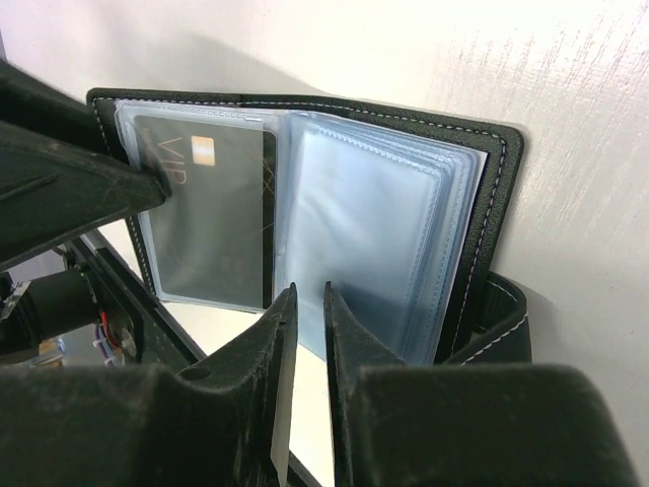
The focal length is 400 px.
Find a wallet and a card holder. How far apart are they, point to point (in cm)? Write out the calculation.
Wallet: pixel (377, 200), depth ≈ 12.5 cm
Card holder: pixel (418, 139), depth ≈ 11.5 cm
Offset in the image plane ≈ 2.0 cm
Depth offset = 12.5 − 11.5 = 1.0 cm
Straight-line distance = √(offset in the image plane² + depth offset²) = √(2.0² + 1.0²) = 2.2 cm
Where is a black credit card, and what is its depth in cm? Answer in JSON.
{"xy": [213, 232], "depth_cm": 17.0}
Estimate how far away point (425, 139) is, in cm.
11.4
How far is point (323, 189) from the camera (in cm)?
13.9
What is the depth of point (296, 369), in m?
0.20
